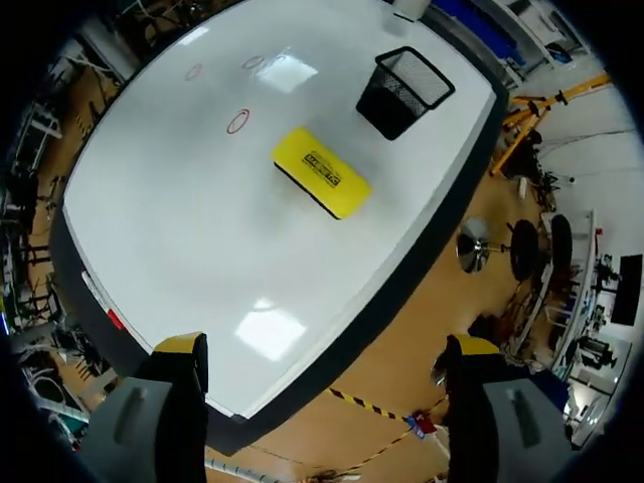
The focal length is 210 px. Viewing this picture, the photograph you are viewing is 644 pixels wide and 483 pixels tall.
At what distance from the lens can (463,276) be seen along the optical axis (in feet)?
3.903

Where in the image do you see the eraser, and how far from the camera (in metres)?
[322,171], 0.217 metres

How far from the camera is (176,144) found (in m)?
0.210

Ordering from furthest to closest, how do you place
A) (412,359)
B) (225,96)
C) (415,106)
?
(412,359), (225,96), (415,106)

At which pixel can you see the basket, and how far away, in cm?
(405,91), 16.0 cm

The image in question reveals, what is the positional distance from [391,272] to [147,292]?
33.6 cm

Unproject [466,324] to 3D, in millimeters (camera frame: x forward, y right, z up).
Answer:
(1216, 1003, -563)

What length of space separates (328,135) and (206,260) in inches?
8.44

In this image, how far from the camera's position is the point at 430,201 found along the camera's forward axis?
265 mm

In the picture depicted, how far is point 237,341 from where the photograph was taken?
0.765 ft

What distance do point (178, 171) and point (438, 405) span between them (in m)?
2.091

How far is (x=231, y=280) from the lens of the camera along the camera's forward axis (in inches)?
9.08

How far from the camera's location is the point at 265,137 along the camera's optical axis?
0.230 metres

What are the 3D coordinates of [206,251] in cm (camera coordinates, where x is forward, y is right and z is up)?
(22.5, -14.4, -0.6)

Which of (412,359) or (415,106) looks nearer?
(415,106)

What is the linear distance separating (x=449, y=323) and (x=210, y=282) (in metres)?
1.436

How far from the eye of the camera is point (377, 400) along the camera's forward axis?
1132mm

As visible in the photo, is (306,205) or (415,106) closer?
(415,106)

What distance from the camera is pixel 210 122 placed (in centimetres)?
21.7
